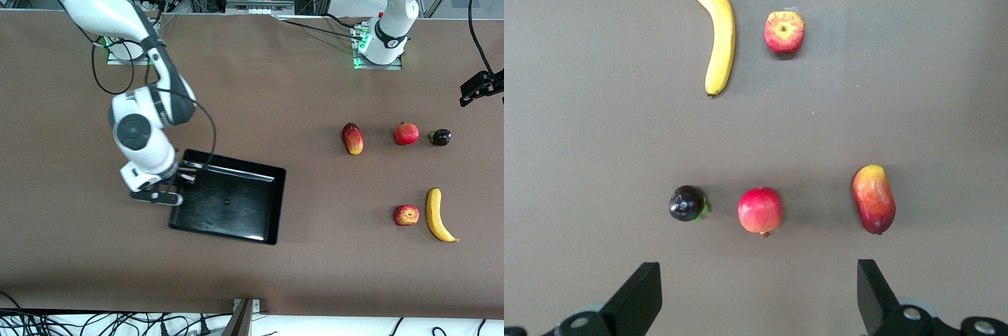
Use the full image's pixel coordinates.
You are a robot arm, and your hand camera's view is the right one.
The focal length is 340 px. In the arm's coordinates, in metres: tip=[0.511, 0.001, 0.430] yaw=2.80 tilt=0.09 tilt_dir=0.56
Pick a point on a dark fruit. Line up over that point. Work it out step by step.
Dark fruit: at (686, 203)
Going straight down, the gripper lands at: (790, 137)
Offset right in the image ≈ -0.177 m
Offset up in the image ≈ -0.102 m
Image right, in the arm's axes = (cos(yaw), sin(yaw)) = (cos(2.80), sin(2.80)) = (-0.942, 0.335)
Image up, in the arm's axes = (-sin(yaw), cos(yaw)) = (-0.335, -0.942)
Move = offset right × image right + offset up × image up = -0.177 × (-0.942, 0.335) + (-0.102) × (-0.335, -0.942) = (0.201, 0.037) m
Goal = tip + move = (0.511, 0.001) + (0.201, 0.037) = (0.712, 0.038) m
Distance to move = √(0.201² + 0.037²) = 0.204 m
Lined up to begin with (within 0.02 m)? 0.204 ≥ 0.02, so no
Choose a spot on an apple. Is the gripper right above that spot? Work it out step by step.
Apple: at (785, 32)
Going straight down, the gripper lands at: (790, 137)
Offset right in the image ≈ -0.004 m
Offset up in the image ≈ 0.174 m
Image right, in the arm's axes = (cos(yaw), sin(yaw)) = (cos(2.80), sin(2.80)) = (-0.942, 0.335)
Image up, in the arm's axes = (-sin(yaw), cos(yaw)) = (-0.335, -0.942)
Move = offset right × image right + offset up × image up = -0.004 × (-0.942, 0.335) + 0.174 × (-0.335, -0.942) = (-0.055, -0.165) m
Goal = tip + move = (0.511, 0.001) + (-0.055, -0.165) = (0.456, -0.164) m
Distance to move = √((-0.055)² + (-0.165)²) = 0.174 m
Lined up (within 0.02 m)? 0.174 ≥ 0.02, so no
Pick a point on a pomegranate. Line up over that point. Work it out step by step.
Pomegranate: at (760, 210)
Going straight down, the gripper lands at: (790, 137)
Offset right in the image ≈ -0.049 m
Offset up in the image ≈ -0.111 m
Image right, in the arm's axes = (cos(yaw), sin(yaw)) = (cos(2.80), sin(2.80)) = (-0.942, 0.335)
Image up, in the arm's axes = (-sin(yaw), cos(yaw)) = (-0.335, -0.942)
Move = offset right × image right + offset up × image up = -0.049 × (-0.942, 0.335) + (-0.111) × (-0.335, -0.942) = (0.083, 0.088) m
Goal = tip + move = (0.511, 0.001) + (0.083, 0.088) = (0.594, 0.089) m
Distance to move = √(0.083² + 0.088²) = 0.121 m
Lined up to begin with (within 0.02 m)? 0.121 ≥ 0.02, so no
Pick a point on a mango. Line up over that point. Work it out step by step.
Mango: at (874, 199)
Going straight down, the gripper lands at: (790, 137)
Offset right in the image ≈ 0.139 m
Offset up in the image ≈ -0.097 m
Image right, in the arm's axes = (cos(yaw), sin(yaw)) = (cos(2.80), sin(2.80)) = (-0.942, 0.335)
Image up, in the arm's axes = (-sin(yaw), cos(yaw)) = (-0.335, -0.942)
Move = offset right × image right + offset up × image up = 0.139 × (-0.942, 0.335) + (-0.097) × (-0.335, -0.942) = (-0.098, 0.138) m
Goal = tip + move = (0.511, 0.001) + (-0.098, 0.138) = (0.413, 0.139) m
Distance to move = √((-0.098)² + 0.138²) = 0.169 m
Lined up to begin with (within 0.02 m)? 0.169 ≥ 0.02, so no
